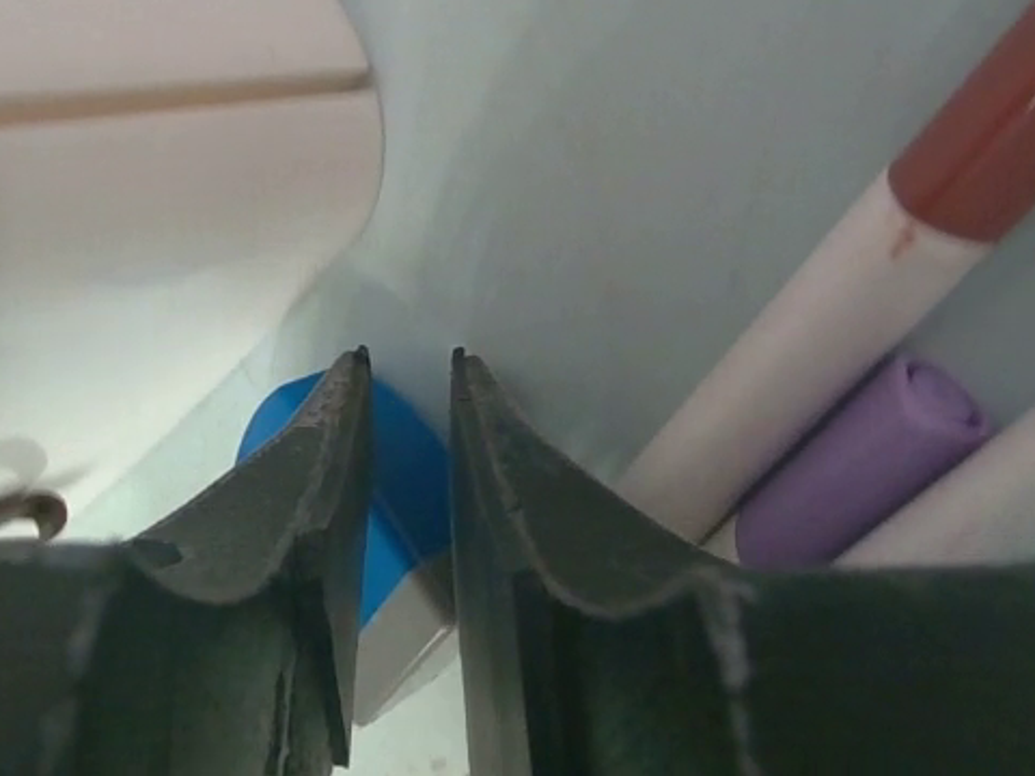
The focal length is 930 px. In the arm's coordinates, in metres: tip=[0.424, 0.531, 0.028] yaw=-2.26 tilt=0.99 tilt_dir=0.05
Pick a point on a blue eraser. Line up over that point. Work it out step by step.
Blue eraser: at (408, 608)
Going straight down, the gripper lands at: (435, 359)
Offset right in the image ≈ 0.012 m, ignoring height (the point only appears left of the landing spot because of the viewpoint)
Offset up in the image ≈ -0.032 m
Image right, in the arm's axes = (cos(yaw), sin(yaw)) = (cos(-2.26), sin(-2.26)) = (-0.636, -0.772)
Image up, in the arm's axes = (-sin(yaw), cos(yaw)) = (0.772, -0.636)
Move = offset right · image right + offset up · image up = 0.012 · (-0.636, -0.772) + (-0.032) · (0.772, -0.636) = (-0.032, 0.011) m
Goal = tip + move = (0.424, 0.531) + (-0.032, 0.011) = (0.392, 0.542) m
Distance to move = √((-0.032)² + 0.011²) = 0.034 m
Lined up before moving (within 0.02 m)? 0.034 ≥ 0.02, so no
